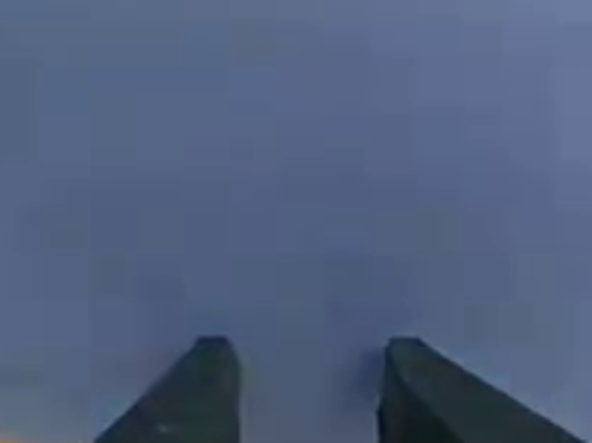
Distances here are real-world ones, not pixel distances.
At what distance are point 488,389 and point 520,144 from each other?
3.0 cm

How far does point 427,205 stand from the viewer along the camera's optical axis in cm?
10.9

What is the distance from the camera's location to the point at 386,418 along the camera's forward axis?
0.332 ft

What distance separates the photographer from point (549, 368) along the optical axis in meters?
0.116

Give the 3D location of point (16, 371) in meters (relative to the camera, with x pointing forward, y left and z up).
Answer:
(0.115, 0.035, -0.019)

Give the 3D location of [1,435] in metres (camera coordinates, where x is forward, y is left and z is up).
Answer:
(0.118, 0.038, -0.027)

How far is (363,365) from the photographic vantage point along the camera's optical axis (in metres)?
0.115

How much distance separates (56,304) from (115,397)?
0.046 feet

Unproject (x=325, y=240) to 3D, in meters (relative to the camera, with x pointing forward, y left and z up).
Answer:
(0.110, -0.003, -0.002)

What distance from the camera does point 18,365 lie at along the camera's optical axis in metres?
0.114

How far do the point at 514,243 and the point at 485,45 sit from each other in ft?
0.076

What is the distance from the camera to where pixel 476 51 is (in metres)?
0.103

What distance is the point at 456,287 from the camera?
0.112 metres

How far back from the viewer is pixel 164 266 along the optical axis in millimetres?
110

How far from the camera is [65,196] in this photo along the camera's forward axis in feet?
0.351
